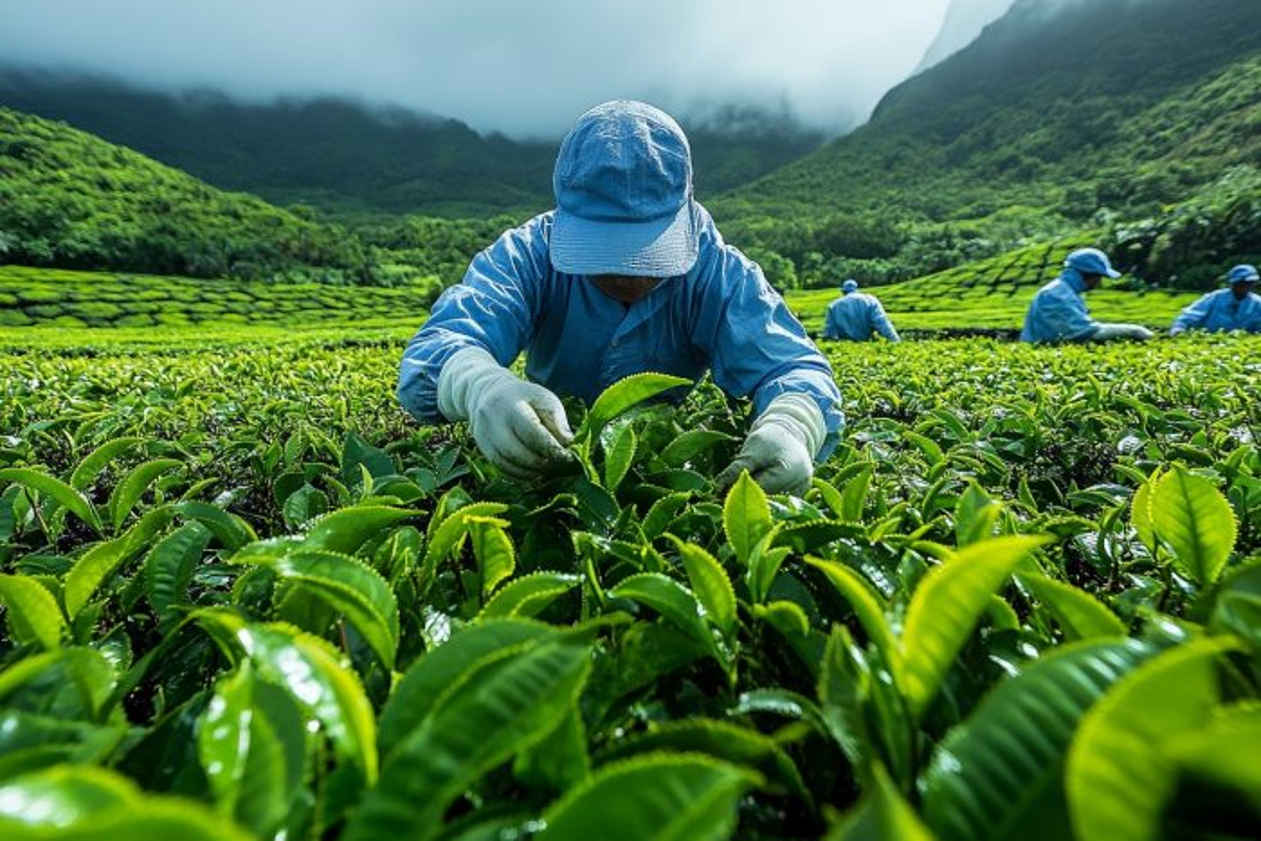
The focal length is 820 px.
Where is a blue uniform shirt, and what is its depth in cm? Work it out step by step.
Pixel: (618, 332)
Edges: (431, 317), (824, 357)
Span in the image = sqrt((824 - 431)^2 + (357 - 317)^2) = 395 px
Real span ≈ 58.3 cm
Depth = focal length * real span / span in the image = 820 * 58.3 / 395 = 121.0 cm
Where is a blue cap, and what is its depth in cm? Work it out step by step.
Pixel: (624, 195)
Edges: (624, 99), (625, 274)
Span in the image = sqrt((625 - 624)^2 + (274 - 99)^2) = 175 px
Real span ≈ 23.0 cm
Depth = focal length * real span / span in the image = 820 * 23.0 / 175 = 107.8 cm
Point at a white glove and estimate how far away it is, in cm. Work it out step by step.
Pixel: (505, 415)
Edges: (447, 362), (564, 465)
Span in the image = sqrt((564 - 447)^2 + (465 - 362)^2) = 156 px
Real span ≈ 15.9 cm
Depth = focal length * real span / span in the image = 820 * 15.9 / 156 = 83.6 cm
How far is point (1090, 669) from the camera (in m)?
0.337
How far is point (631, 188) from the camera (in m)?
1.065
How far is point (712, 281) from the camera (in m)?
1.200
